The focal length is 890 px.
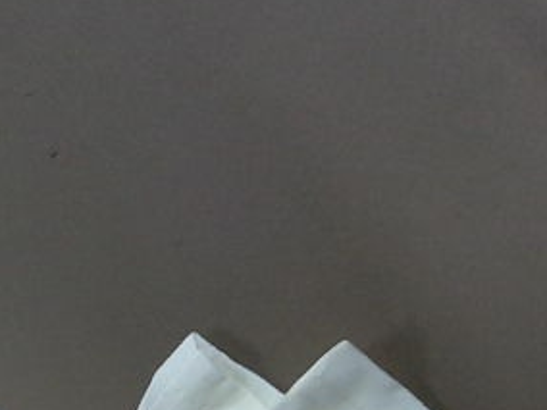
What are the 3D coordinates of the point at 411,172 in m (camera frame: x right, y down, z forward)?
(0.040, -0.009, 0.260)

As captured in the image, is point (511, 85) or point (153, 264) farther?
point (153, 264)

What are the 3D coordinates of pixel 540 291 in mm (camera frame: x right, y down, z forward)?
(74, 24, 254)

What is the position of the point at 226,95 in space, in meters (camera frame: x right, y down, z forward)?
(-0.014, -0.033, 0.271)

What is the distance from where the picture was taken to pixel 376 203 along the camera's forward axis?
0.862 ft

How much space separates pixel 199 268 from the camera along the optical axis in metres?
0.275

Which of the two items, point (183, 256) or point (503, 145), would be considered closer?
point (503, 145)

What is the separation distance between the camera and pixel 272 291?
27.1 centimetres

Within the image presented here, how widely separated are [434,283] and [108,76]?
0.118m

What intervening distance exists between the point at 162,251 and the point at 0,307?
0.060 meters

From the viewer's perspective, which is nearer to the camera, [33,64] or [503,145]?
[503,145]

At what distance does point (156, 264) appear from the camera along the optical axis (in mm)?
278

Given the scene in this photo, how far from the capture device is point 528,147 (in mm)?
253

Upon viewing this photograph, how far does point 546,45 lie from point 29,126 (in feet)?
0.522

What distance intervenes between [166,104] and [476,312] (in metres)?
0.111

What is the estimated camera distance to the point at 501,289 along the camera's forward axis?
257 millimetres

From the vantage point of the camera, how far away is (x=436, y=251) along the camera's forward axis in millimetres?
260

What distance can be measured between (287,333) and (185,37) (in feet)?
0.315

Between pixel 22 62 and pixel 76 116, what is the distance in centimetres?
2.6

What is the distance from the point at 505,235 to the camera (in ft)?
0.839

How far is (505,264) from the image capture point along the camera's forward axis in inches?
10.08
